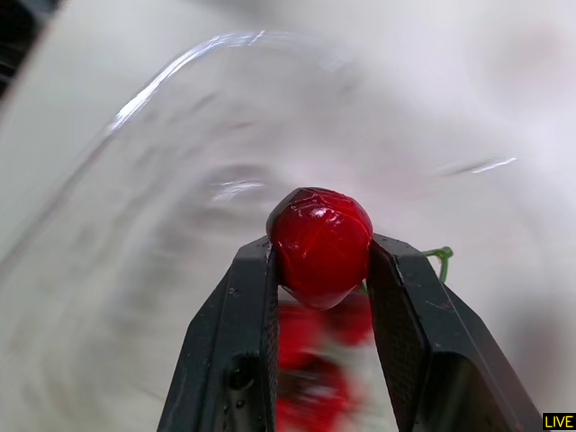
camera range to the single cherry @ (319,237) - 82 mm
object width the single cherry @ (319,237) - 25 mm
